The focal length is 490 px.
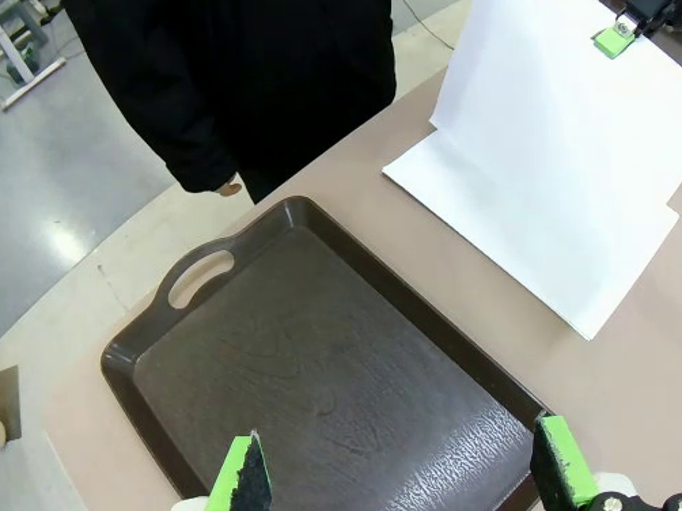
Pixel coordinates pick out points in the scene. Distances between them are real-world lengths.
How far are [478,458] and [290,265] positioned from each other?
27.2 centimetres

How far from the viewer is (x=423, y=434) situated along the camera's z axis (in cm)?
41.2

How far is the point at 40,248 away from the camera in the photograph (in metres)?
1.828

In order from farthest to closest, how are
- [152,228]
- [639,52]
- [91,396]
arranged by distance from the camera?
[152,228] → [91,396] → [639,52]

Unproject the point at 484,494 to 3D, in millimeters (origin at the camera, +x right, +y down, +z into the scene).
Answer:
(122, 205, 376)

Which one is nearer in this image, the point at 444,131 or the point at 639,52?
the point at 639,52

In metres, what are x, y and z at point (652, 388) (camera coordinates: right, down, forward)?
(0.303, 0.126, 0.399)

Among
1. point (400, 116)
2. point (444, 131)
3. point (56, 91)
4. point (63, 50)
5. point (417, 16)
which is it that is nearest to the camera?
point (444, 131)

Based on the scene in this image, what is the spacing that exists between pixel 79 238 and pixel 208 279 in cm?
158.6

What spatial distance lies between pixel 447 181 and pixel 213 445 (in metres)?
0.379

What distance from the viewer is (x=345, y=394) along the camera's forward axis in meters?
0.441

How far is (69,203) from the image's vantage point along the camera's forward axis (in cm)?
192.8

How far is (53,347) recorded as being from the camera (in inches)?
61.23

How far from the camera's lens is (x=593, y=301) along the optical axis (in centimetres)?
45.4

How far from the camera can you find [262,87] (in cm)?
61.9

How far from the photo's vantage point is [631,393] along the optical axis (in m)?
0.401

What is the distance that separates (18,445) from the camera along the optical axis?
4.537 ft

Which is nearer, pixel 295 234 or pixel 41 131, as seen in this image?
pixel 295 234

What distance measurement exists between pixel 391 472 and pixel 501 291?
209mm

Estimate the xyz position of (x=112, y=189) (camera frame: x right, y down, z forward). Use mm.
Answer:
(-965, -285, 1912)

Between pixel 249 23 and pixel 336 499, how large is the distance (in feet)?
1.703

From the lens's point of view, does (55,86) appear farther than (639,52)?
Yes

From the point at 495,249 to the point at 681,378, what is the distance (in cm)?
24.1
